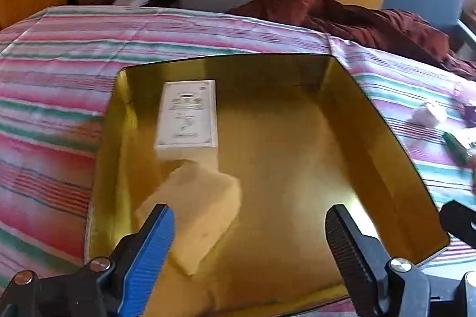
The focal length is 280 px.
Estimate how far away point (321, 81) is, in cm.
36.8
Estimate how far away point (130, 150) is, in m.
0.29
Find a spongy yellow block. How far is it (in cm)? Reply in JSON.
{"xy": [203, 198], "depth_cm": 19.6}
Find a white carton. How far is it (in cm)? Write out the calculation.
Pixel: (187, 109)
Opposite edges: (157, 125), (216, 125)
Apparent span = 216 - 157 = 59 px
Actual span ≈ 5.3 cm
Depth = focal length · actual span / apparent span = 280 · 5.3 / 59 = 25.2 cm
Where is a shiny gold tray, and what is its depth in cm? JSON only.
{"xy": [305, 142], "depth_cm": 30.9}
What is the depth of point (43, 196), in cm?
22.8
